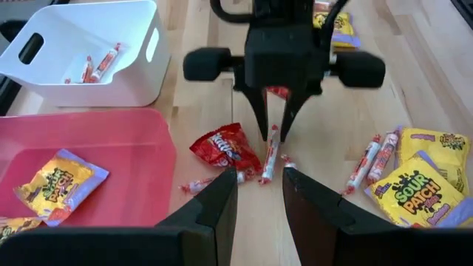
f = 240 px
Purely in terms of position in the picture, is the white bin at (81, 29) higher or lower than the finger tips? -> higher
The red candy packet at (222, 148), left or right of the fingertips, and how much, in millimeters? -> left by 29
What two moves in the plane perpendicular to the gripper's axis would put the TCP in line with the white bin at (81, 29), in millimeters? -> left by 271 / up by 87
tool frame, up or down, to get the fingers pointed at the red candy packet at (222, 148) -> down
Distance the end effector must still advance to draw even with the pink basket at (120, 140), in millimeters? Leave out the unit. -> 197
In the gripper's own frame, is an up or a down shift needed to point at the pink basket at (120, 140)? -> down
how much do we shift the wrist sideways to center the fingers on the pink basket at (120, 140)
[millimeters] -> left by 166
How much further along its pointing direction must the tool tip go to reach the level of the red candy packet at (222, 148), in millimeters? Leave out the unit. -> 160
